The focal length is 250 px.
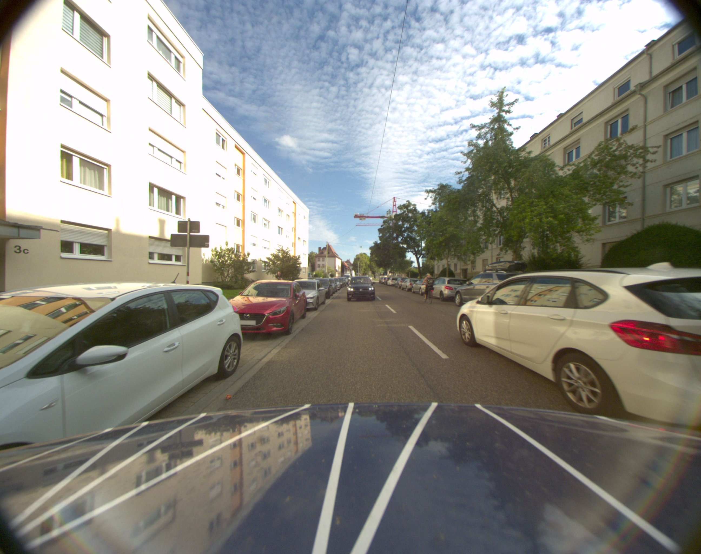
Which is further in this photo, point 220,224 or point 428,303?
point 220,224

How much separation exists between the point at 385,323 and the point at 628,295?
259 inches

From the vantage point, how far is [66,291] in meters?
9.14

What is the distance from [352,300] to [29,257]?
14600mm

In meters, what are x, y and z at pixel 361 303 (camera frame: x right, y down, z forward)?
(0.61, 1.47, 15.36)

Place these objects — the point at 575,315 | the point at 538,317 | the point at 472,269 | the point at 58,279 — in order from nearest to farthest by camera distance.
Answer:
the point at 575,315, the point at 538,317, the point at 58,279, the point at 472,269

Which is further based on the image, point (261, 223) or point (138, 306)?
point (261, 223)

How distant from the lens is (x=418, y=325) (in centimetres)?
809

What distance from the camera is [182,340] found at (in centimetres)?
289

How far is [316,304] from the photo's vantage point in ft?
37.4

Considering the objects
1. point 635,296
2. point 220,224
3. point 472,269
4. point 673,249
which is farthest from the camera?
point 472,269

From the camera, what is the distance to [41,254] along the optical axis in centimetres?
845

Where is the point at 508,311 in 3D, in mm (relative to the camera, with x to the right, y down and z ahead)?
(2186, 447, 3443)

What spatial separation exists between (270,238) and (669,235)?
34.0m

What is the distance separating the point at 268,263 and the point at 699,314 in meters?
30.4

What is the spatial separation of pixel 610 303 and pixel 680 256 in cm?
1136

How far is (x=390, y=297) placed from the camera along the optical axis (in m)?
18.6

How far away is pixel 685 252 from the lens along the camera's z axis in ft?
32.8

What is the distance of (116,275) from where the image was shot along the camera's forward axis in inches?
430

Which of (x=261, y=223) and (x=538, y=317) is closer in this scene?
(x=538, y=317)

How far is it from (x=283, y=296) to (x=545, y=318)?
7.83 meters

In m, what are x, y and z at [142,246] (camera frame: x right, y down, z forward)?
(-10.32, -1.64, 12.11)

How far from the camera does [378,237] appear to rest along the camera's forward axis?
137 ft
